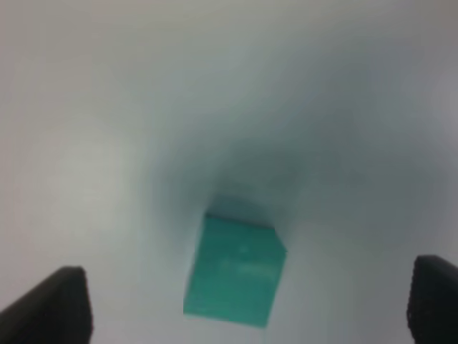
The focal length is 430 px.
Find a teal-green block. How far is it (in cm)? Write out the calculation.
Position in the image: (236, 275)
Opposite edges: (194, 262), (278, 283)
Apparent size = sqrt((278 - 194)^2 + (283 - 262)^2) = 87 px
Physical size: about 4.1 cm
Distance from the camera = focal length * physical size / apparent size = 430 * 4.1 / 87 = 20.3 cm
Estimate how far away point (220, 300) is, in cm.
20.4
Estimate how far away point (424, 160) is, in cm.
24.5
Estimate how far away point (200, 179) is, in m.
0.236
